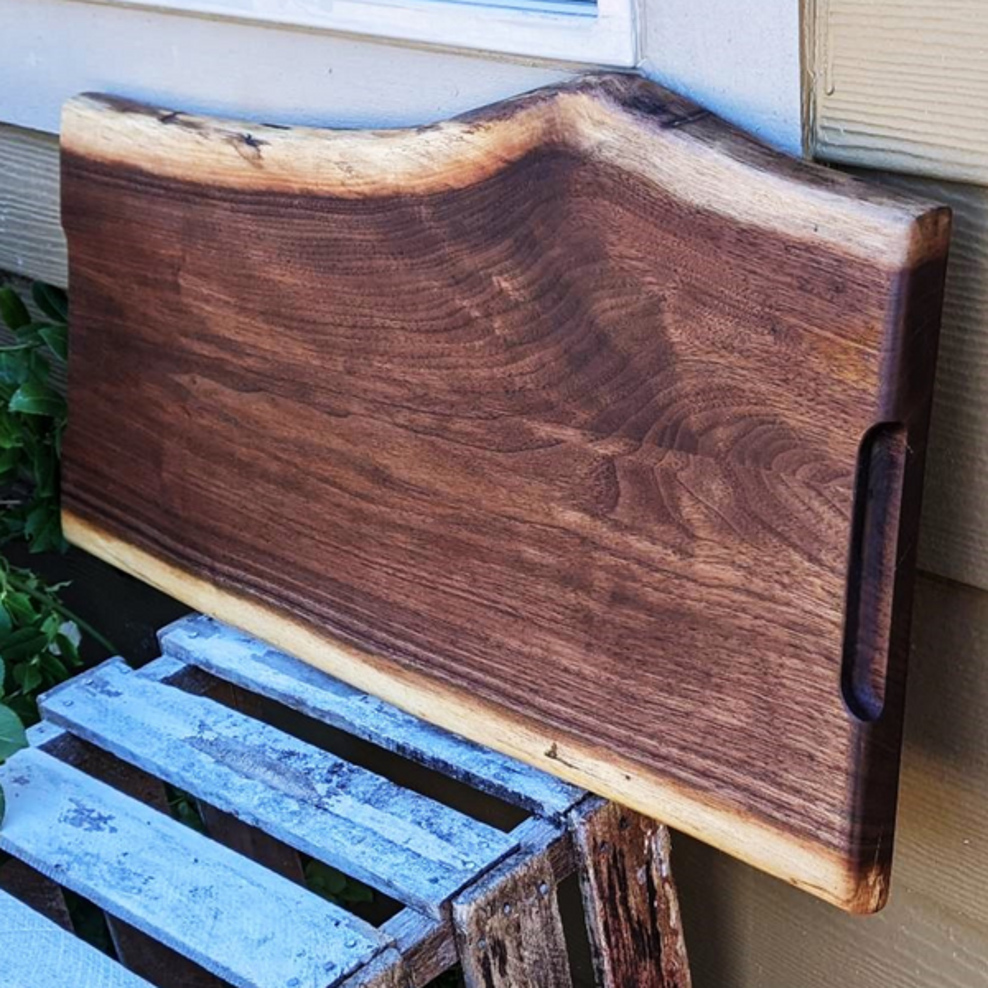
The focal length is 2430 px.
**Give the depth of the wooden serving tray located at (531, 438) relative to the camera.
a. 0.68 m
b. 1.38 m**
b

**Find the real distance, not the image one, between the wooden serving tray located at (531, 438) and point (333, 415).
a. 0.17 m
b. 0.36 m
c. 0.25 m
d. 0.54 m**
a

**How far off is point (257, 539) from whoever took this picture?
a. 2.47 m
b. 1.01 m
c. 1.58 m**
c

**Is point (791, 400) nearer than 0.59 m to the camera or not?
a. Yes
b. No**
b

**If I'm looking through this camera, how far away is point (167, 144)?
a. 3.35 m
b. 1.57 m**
b

